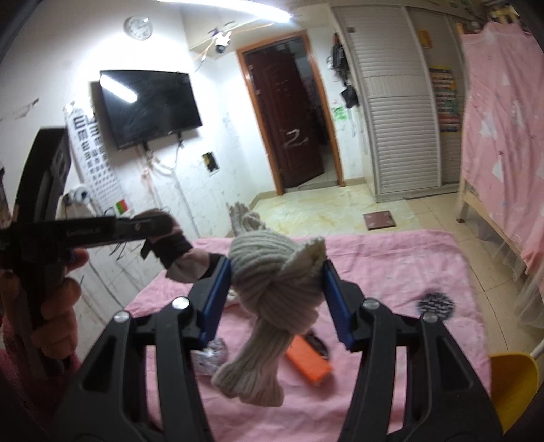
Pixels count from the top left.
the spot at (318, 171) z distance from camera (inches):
121.0
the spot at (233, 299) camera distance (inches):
10.8
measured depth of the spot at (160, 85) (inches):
45.2
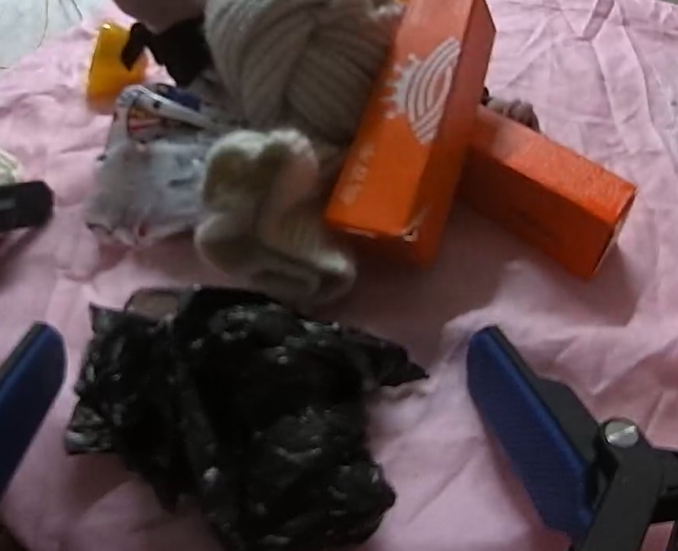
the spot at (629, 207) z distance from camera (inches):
4.8
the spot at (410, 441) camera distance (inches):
4.2
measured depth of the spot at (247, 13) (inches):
4.9
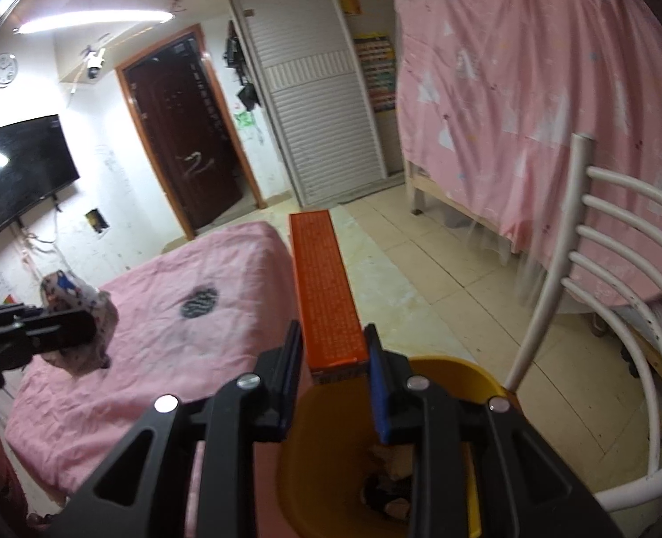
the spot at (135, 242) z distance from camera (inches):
76.4
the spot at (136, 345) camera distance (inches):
9.3
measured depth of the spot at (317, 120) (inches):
70.4
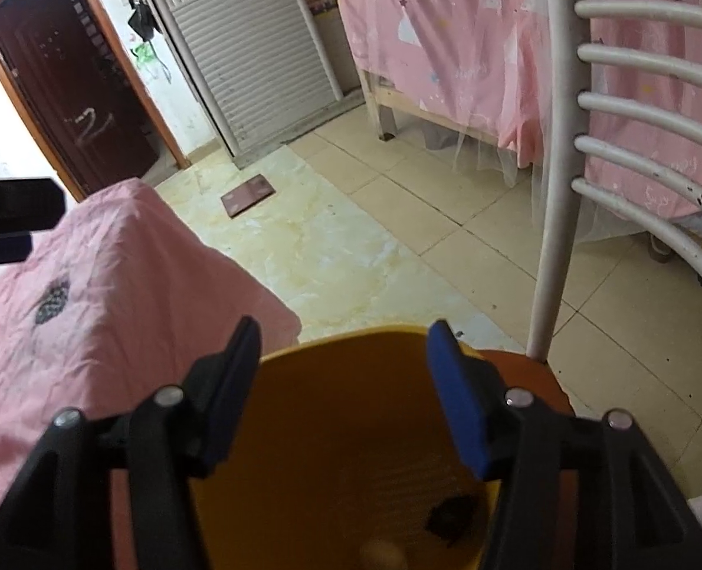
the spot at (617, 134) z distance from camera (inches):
25.1
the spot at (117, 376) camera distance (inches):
6.8
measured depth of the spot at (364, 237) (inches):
51.0
